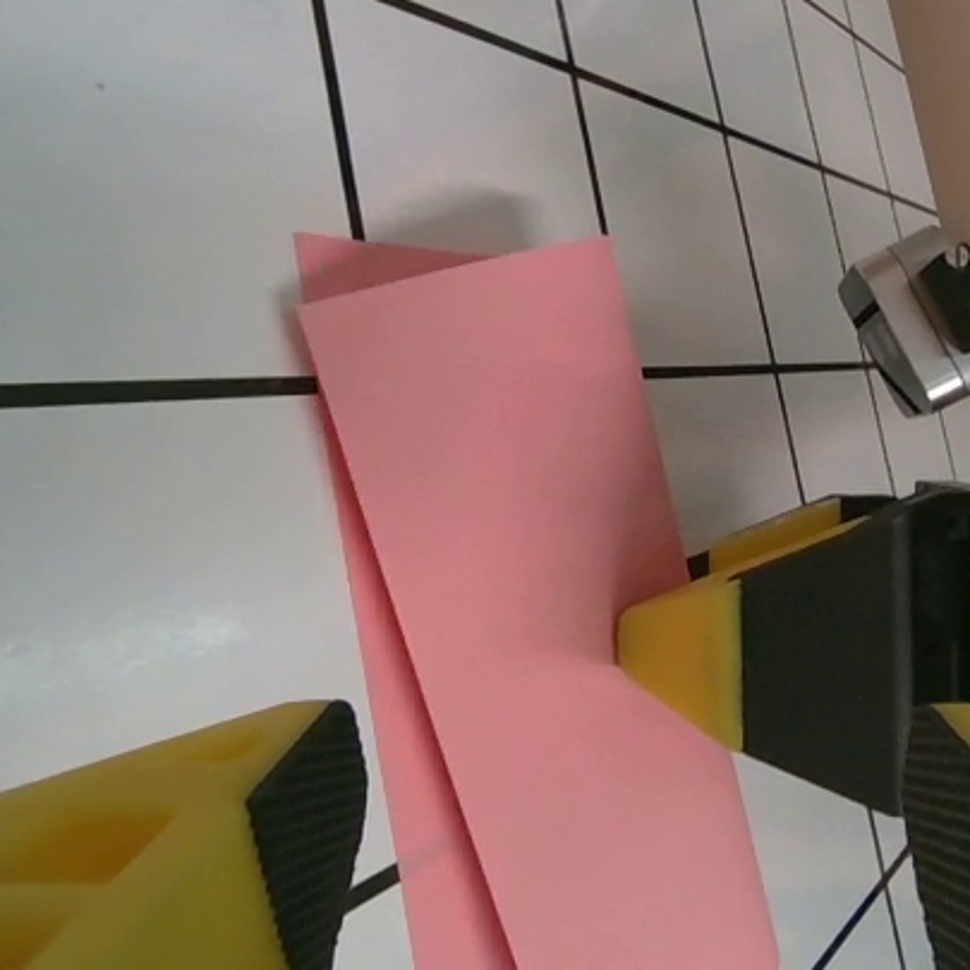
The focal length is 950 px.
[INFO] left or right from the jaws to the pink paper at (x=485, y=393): Left.
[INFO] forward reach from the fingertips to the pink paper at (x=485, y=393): 12.4 centimeters.
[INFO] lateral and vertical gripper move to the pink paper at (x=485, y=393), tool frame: 3.3 centimeters to the left, then 2.2 centimeters down.
